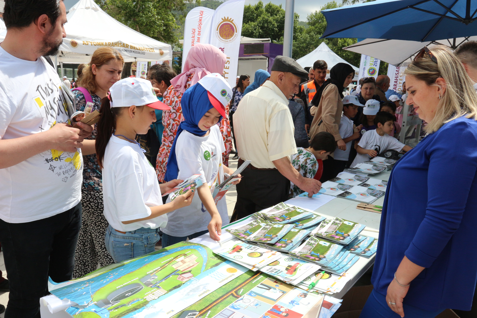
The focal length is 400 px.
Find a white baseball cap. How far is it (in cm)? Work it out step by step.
Position in the image: (135, 94)
Opposite edges: (109, 88), (170, 108)
Size in pixels = sqrt((170 - 109)^2 + (108 - 88)^2) = 64 px
Real size: about 24.2 cm
Distance from the camera = focal length * real size / size in pixels = 400 * 24.2 / 64 = 151.2 cm
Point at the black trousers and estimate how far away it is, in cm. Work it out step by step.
Position in the image: (259, 191)
Opposite edges: (230, 219), (284, 176)
Size in pixels = sqrt((284 - 230)^2 + (219 - 176)^2) = 69 px
Real size: about 39.1 cm
Distance from the camera = focal length * real size / size in pixels = 400 * 39.1 / 69 = 226.7 cm
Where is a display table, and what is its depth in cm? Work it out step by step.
Position in the image: (339, 212)
Opposite edges: (193, 241), (377, 226)
Size in pixels = sqrt((377 - 193)^2 + (241 - 226)^2) = 185 px
Real size: about 93.5 cm
Distance from the camera = focal length * real size / size in pixels = 400 * 93.5 / 185 = 202.2 cm
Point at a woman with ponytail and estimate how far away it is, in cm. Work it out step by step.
Position in the image: (91, 169)
Opposite edges: (89, 272), (99, 49)
Size in pixels = sqrt((99 - 89)^2 + (272 - 49)^2) = 223 px
Real size: about 117.0 cm
Distance from the camera = focal length * real size / size in pixels = 400 * 117.0 / 223 = 209.9 cm
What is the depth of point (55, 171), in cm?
149.2
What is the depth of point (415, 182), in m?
1.281
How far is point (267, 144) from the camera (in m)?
2.178
